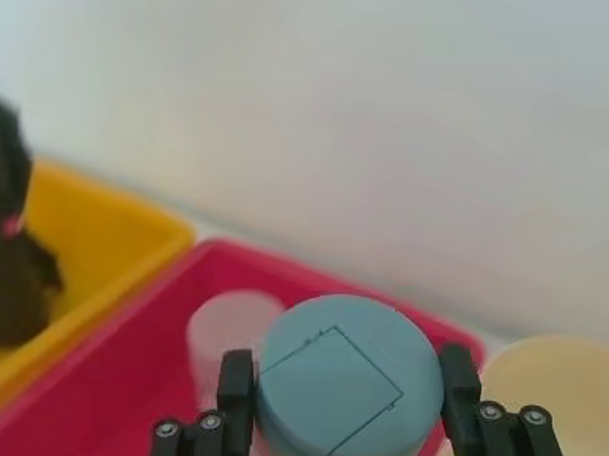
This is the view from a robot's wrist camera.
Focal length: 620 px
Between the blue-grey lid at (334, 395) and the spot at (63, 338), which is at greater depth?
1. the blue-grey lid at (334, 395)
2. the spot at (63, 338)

2

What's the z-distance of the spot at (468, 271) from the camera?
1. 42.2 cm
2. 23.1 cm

1

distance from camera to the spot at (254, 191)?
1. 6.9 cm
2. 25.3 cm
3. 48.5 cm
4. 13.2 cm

3

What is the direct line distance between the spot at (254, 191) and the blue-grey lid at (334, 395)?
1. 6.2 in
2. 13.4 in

2

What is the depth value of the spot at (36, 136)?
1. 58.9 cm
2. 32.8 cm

1

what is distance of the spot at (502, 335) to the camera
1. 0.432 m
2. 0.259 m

1

